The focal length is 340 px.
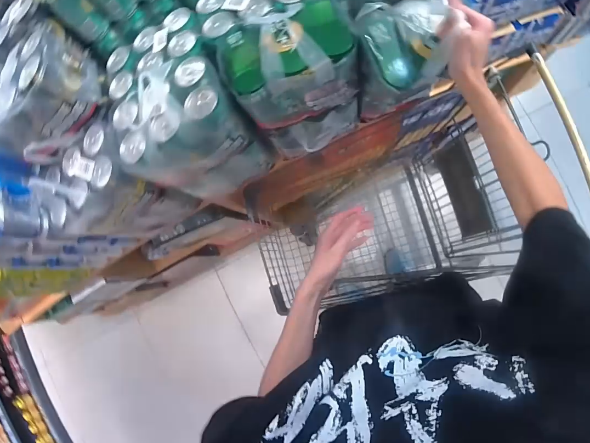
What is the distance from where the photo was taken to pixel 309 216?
1231 millimetres

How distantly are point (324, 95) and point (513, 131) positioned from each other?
29.8cm

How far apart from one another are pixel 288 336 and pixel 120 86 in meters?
0.503

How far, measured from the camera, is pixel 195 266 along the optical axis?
148.7cm

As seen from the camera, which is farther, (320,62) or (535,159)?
(320,62)

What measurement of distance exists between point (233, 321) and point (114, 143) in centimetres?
112.7

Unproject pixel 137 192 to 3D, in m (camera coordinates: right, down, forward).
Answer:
(-0.292, -0.050, 0.568)

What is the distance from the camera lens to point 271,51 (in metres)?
0.432

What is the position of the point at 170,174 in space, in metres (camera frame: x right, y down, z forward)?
(-0.222, -0.079, 0.560)

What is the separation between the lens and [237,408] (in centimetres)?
36.6

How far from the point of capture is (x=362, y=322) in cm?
55.7

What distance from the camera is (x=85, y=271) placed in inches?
31.57

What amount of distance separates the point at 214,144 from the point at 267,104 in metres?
0.113

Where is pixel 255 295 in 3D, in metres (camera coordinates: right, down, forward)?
(-0.187, 0.331, 1.500)

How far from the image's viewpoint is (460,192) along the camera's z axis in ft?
2.770

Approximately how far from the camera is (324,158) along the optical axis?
3.047 feet

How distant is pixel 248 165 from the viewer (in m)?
0.682

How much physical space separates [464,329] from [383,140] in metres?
0.642

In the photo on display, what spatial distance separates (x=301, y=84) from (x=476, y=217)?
2.069ft
